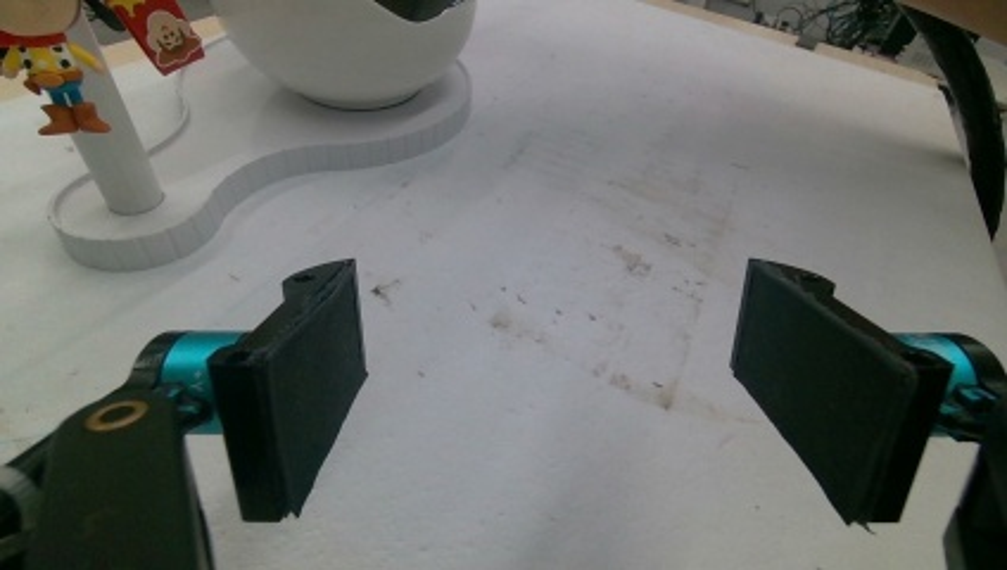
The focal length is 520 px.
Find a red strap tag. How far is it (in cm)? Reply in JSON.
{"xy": [172, 55], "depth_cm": 17.8}
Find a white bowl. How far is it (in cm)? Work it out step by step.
Position in the image: (345, 53)
Opposite edges: (243, 54), (457, 54)
Apparent span = 457 - 243 = 214 px
Physical span ≈ 10.7 cm
Distance from the camera = focal length * physical span / apparent span = 520 * 10.7 / 214 = 26.0 cm
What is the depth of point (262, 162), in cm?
24.5
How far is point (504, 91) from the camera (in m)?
0.371
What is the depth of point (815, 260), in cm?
26.8
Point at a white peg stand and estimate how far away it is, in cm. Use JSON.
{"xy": [260, 136], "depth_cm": 25.7}
